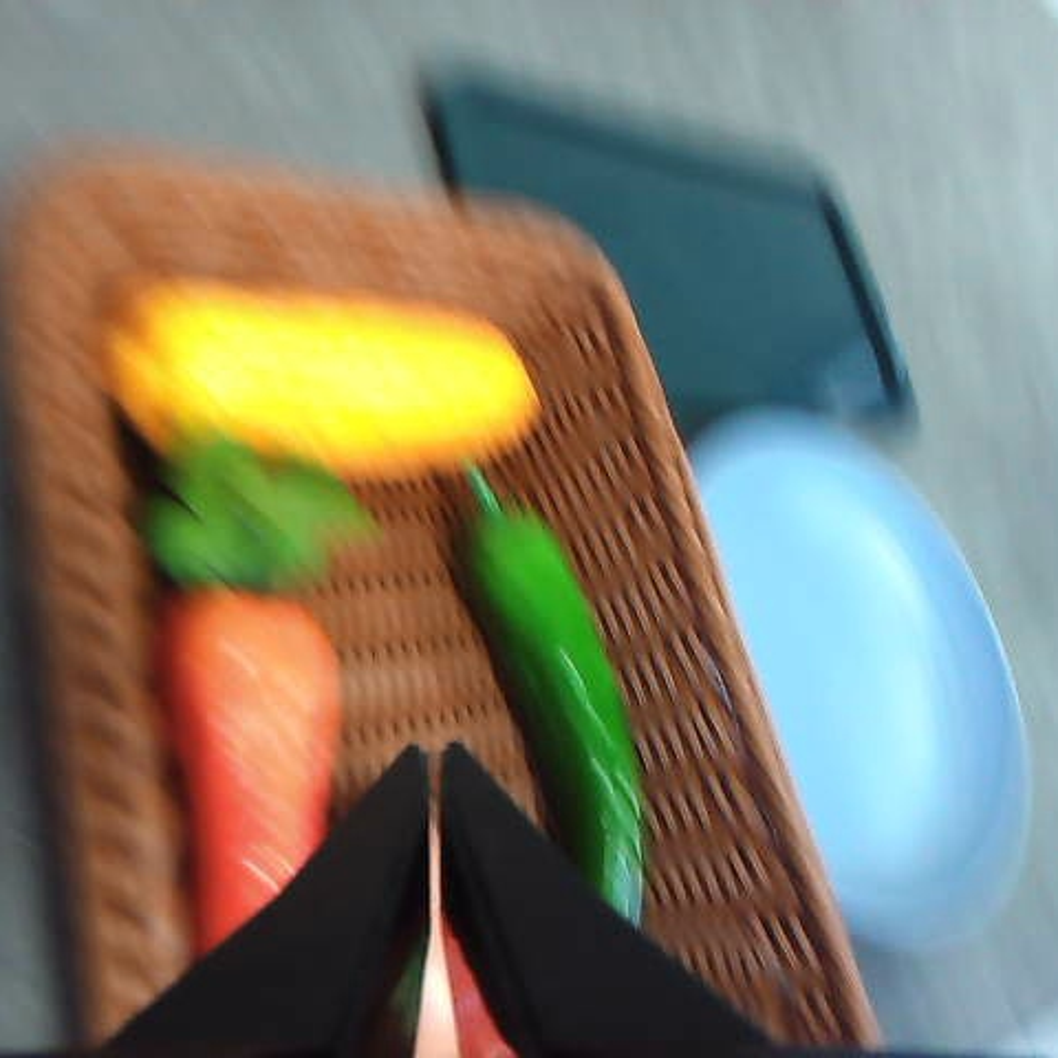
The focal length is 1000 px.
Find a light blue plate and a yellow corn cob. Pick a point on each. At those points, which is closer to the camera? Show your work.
Light blue plate: at (867, 622), depth ≈ 45.1 cm
Yellow corn cob: at (371, 386), depth ≈ 27.6 cm
Compare the depths: 27.6 < 45.1
Answer: yellow corn cob
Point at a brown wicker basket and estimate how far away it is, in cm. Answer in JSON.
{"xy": [739, 902], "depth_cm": 29.5}
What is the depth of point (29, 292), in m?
0.23
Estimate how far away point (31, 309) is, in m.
0.23
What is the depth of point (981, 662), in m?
0.46
